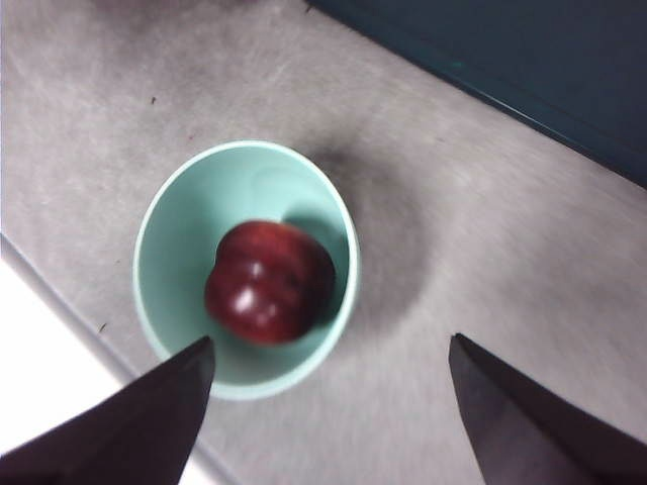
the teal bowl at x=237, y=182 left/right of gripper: Left.
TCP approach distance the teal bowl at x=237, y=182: 6 in.
